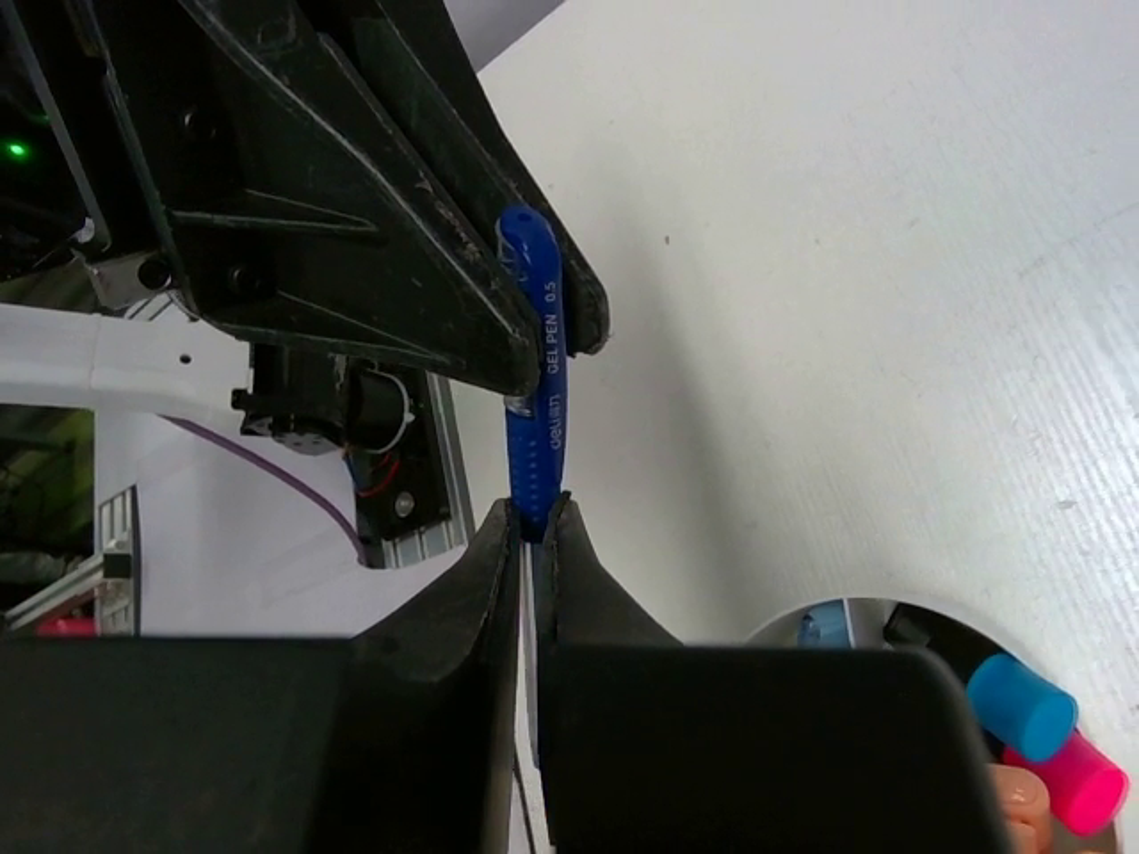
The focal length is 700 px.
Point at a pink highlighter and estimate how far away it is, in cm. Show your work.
Pixel: (1086, 783)
Endpoints: (1050, 792), (1096, 747)
Size in pixels = sqrt((1096 - 1050)^2 + (792 - 747)^2) = 64 px
Real size: about 2.1 cm
Distance = focal length * real size / size in pixels = 700 * 2.1 / 64 = 23.0 cm
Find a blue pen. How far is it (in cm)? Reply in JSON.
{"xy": [527, 253], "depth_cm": 11.4}
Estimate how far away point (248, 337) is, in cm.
14.5
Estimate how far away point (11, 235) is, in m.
0.218
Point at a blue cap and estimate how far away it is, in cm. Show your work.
Pixel: (1018, 703)
Endpoints: (999, 738), (1040, 677)
Size in pixels = sqrt((1040 - 999)^2 + (738 - 677)^2) = 73 px
Real size: about 2.5 cm
Distance = focal length * real size / size in pixels = 700 * 2.5 / 73 = 24.0 cm
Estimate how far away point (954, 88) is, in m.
0.384
